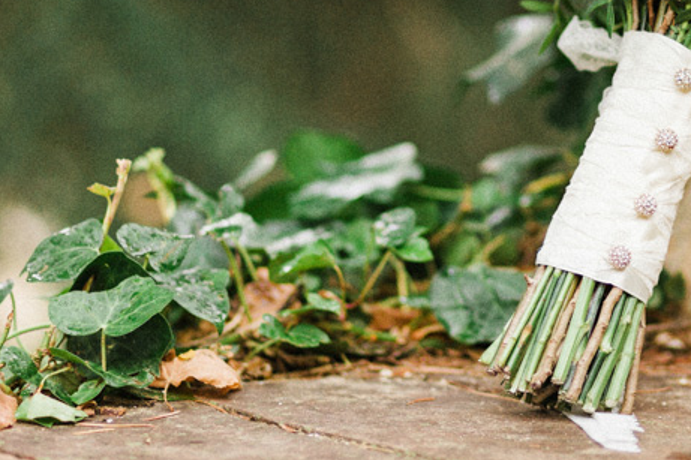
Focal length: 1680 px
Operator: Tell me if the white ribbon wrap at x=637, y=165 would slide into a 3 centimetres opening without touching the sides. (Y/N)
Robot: N
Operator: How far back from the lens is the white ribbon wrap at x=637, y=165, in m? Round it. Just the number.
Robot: 0.79
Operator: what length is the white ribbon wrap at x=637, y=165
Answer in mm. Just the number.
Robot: 118
